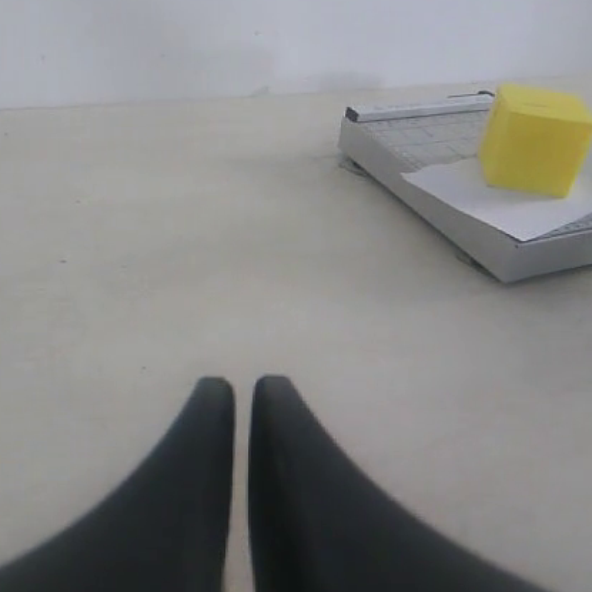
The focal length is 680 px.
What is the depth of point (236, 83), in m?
0.719
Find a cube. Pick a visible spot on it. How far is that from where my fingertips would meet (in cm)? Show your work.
Where the fingertips would meet: at (241, 427), depth: about 12.1 cm
Cube: at (539, 133), depth: about 50.1 cm
Ahead = object depth - fingertip depth = 50.1 - 12.1 = 38.0 cm
Right of the fingertips: about 21.5 cm
Down from the fingertips: about -12.5 cm
Straight-line distance = sqrt(ahead^2 + right^2 + down^2) = sqrt(38.0^2 + 21.5^2 + (-12.5)^2) = 45.4 cm
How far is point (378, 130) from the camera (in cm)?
59.4
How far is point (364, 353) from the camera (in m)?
0.409
